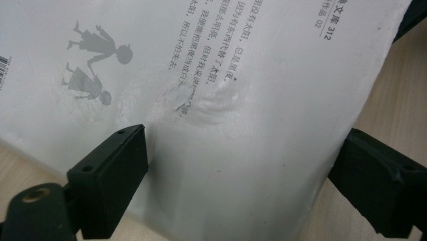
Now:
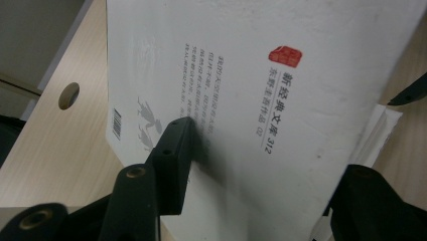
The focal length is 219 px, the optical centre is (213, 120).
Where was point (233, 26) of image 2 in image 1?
out of view
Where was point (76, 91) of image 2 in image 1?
out of view
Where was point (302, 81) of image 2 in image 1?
out of view
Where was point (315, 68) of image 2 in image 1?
out of view
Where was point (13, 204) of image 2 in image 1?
out of view
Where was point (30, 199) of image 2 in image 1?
out of view
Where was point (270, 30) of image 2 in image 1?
out of view
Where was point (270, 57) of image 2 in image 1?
out of view
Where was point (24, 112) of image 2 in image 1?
out of view
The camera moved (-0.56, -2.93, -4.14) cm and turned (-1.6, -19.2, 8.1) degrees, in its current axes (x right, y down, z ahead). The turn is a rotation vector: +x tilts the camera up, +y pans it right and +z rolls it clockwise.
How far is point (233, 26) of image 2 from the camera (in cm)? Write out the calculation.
Match in image 1: out of view, so can't triangulate
Depth: about 7.2 cm
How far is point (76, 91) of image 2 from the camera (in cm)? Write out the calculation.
Match in image 1: out of view, so can't triangulate
Depth: about 36.9 cm
